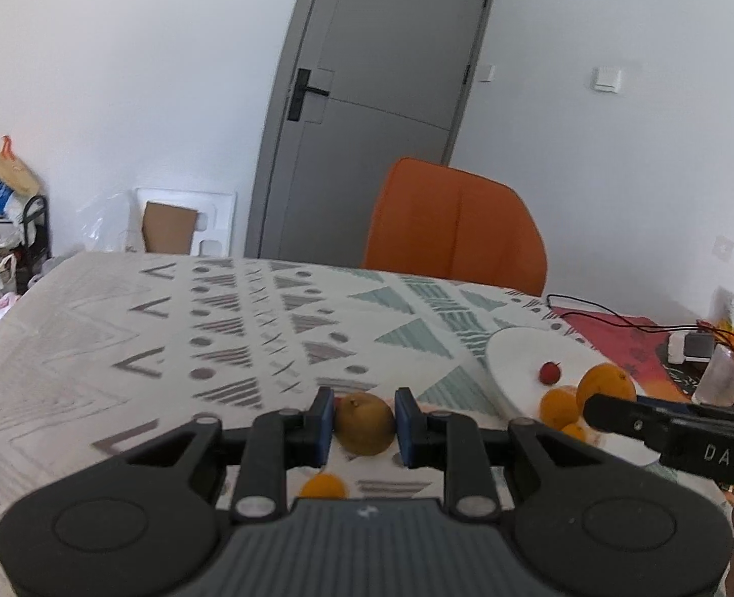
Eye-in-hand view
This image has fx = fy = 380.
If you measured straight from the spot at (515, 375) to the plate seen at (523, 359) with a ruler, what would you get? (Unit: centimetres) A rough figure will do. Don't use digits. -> Three centimetres
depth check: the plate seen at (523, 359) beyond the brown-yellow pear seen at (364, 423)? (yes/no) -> Yes
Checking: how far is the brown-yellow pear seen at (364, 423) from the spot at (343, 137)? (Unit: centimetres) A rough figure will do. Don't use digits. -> One hundred fifty-nine centimetres
